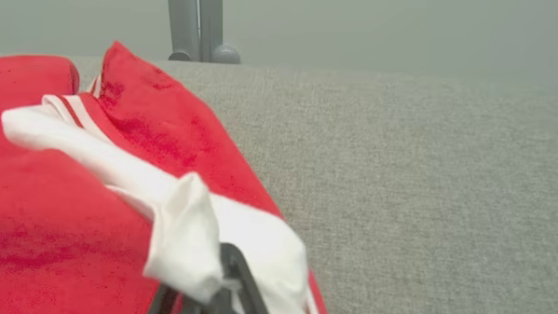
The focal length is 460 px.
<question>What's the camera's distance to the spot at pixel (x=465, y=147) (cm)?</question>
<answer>25.0 cm from the camera.</answer>
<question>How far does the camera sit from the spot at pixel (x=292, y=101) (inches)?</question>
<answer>Around 11.3 in.</answer>
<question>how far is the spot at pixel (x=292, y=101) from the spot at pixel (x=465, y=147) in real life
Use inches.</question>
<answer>Looks like 3.7 in.</answer>
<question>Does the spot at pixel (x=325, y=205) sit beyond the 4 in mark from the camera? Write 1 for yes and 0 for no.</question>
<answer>1</answer>
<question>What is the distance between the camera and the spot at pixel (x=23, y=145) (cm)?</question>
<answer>Roughly 14.7 cm from the viewpoint.</answer>
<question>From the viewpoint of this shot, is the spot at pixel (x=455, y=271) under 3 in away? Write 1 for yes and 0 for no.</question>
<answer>0</answer>
